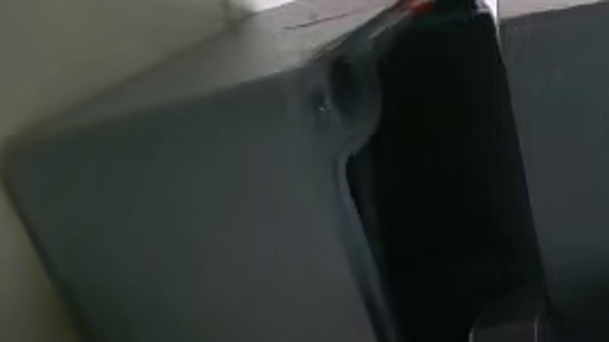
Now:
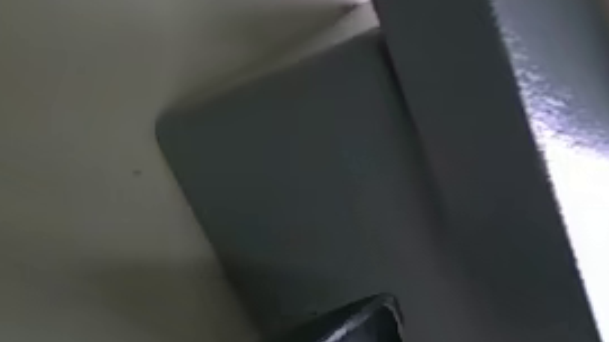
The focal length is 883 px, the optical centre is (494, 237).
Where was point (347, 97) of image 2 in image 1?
moved
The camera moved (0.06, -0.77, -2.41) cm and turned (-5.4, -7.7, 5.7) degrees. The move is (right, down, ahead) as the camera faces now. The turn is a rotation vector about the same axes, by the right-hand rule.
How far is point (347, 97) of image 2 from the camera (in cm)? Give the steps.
Same point in image 1: it moved, so can't triangulate
Depth ≈ 10.9 cm
